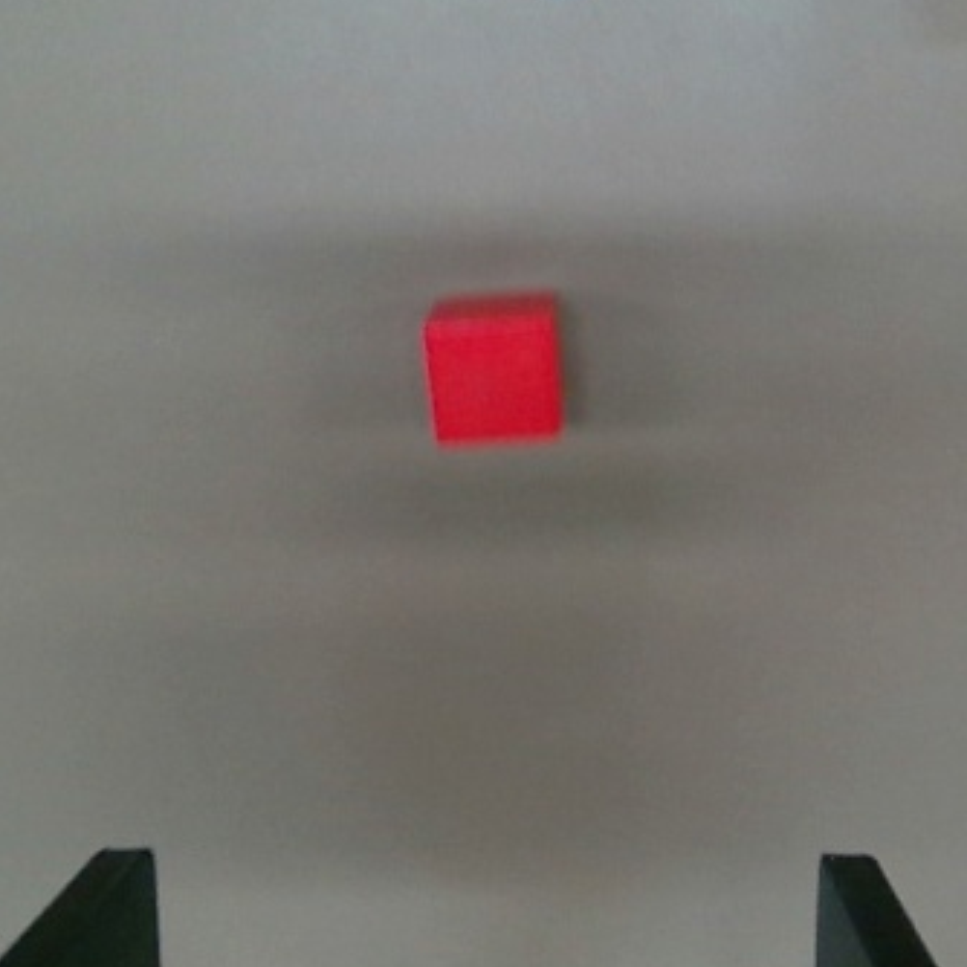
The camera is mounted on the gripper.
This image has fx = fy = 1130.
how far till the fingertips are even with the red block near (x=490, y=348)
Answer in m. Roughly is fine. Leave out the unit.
0.26
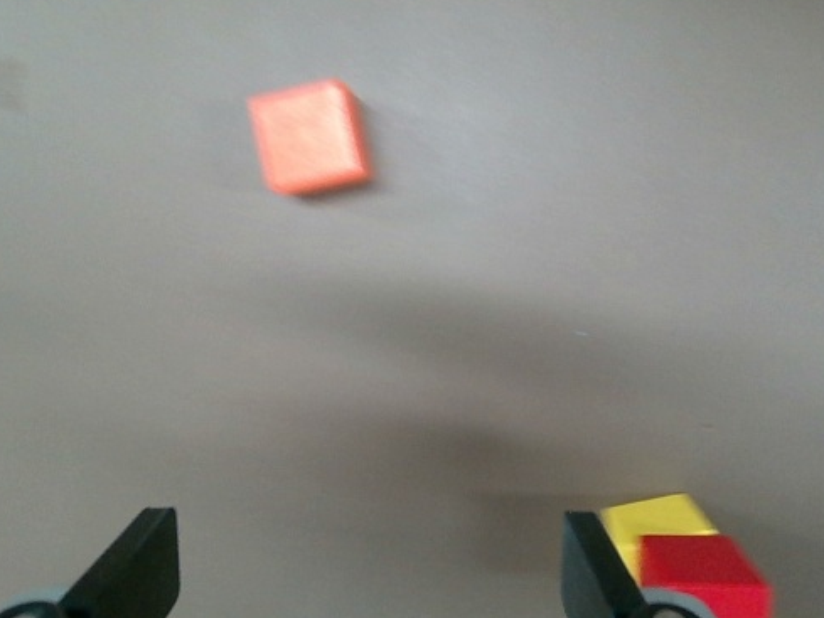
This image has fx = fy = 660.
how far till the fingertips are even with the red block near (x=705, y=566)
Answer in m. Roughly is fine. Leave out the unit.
0.15
